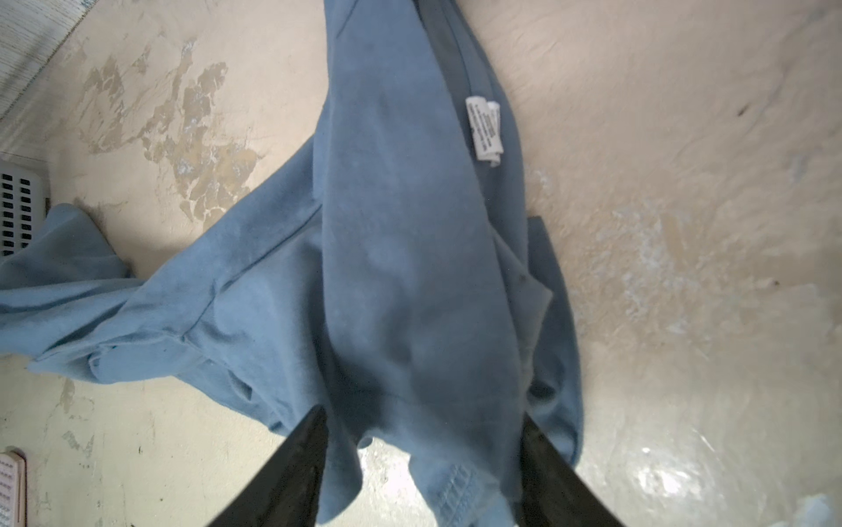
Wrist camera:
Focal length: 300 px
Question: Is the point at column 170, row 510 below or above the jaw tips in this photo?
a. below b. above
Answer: a

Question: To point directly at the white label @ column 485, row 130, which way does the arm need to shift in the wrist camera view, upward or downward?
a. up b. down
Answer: a

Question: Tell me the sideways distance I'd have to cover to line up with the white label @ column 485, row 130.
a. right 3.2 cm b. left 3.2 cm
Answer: a

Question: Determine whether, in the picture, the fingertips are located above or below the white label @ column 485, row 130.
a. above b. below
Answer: b

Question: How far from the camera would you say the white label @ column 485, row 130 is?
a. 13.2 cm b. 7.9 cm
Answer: a

